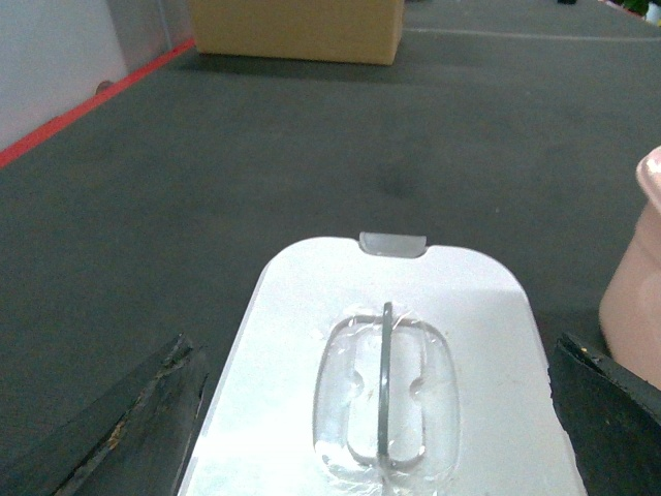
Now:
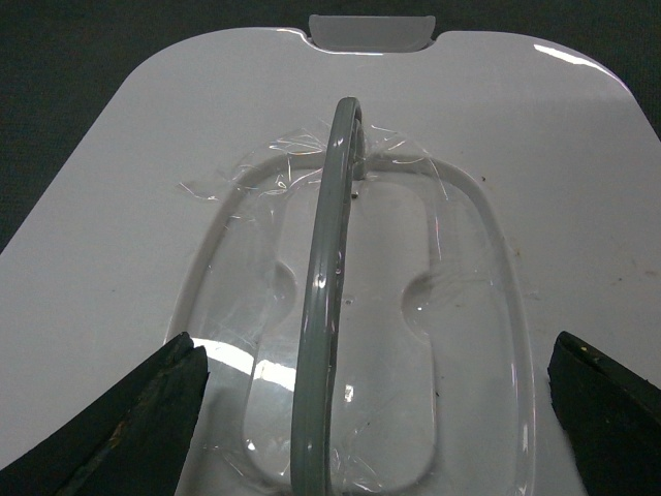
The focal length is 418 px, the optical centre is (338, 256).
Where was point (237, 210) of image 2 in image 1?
[332, 344]
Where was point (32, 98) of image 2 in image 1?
[215, 272]
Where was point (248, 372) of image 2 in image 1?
[346, 417]
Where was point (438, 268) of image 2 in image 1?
[425, 374]
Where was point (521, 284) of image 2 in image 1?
[455, 382]
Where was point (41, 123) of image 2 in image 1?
[223, 287]
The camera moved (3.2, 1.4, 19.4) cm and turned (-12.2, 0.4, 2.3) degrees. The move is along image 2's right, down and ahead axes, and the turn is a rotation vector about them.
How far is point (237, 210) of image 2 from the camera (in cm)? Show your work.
Match in image 1: (332, 344)
Lens distortion: small
With the camera's turn undone = (332, 344) rotated by (12.2, -0.4, -2.3) degrees = (331, 254)
Parallax in x = 331 - 237 = 94 px
Pixels from centre = 331 - 338 = -7 px
Depth = (focal length · move right - pixels from centre · move ahead) / parallax = (418 · 3.2 - (-7) · 19.4) / 94 = (1337.6 - (-135.8)) / 94 = 1473.4 / 94 = 15.7 cm
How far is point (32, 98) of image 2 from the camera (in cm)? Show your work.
Match in image 1: (215, 272)
Lens distortion: small
With the camera's turn undone = (215, 272) rotated by (12.2, -0.4, -2.3) degrees = (209, 187)
Parallax in x = 209 - 32 = 177 px
Pixels from centre = 209 - 338 = -129 px
Depth = (focal length · move right - pixels from centre · move ahead) / parallax = (418 · 3.2 - (-129) · 19.4) / 177 = (1337.6 - (-2502.6)) / 177 = 3840.2 / 177 = 21.7 cm
